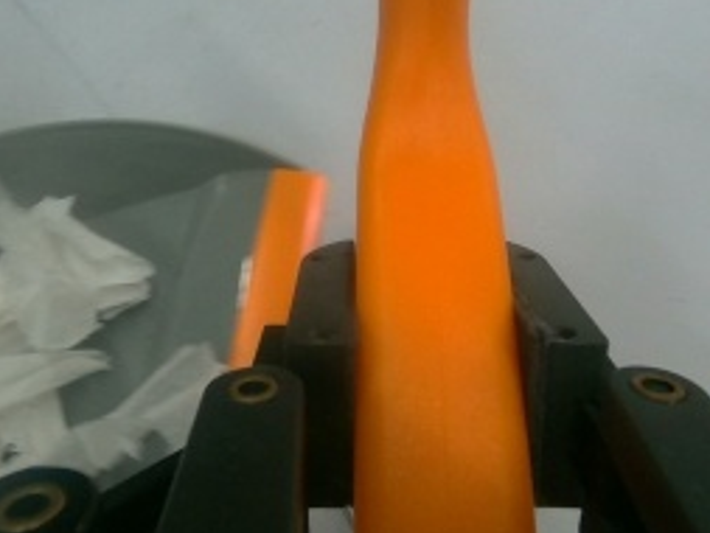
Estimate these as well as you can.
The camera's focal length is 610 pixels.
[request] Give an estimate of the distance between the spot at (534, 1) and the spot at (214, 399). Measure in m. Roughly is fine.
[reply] 0.21 metres
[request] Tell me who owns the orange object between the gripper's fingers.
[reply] Can't tell from the photo.
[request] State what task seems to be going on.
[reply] The gripper seems to be cleaning up crumpled white paper using a tool with an orange handle.
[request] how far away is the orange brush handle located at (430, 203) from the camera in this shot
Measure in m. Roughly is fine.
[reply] 0.09 metres
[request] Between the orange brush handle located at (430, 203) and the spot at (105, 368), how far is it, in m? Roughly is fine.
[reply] 0.13 metres
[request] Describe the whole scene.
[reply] A black two-fingered gripper holds a smooth orange handle-like object upright in the middle of the view. To the left is a grey container with an orange strip near its edge and crumpled white paper or tissue inside. The background is a plain pale grey surface.
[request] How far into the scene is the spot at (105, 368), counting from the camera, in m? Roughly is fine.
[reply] 0.18 metres
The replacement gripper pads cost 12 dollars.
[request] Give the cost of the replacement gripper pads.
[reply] 12 dollars
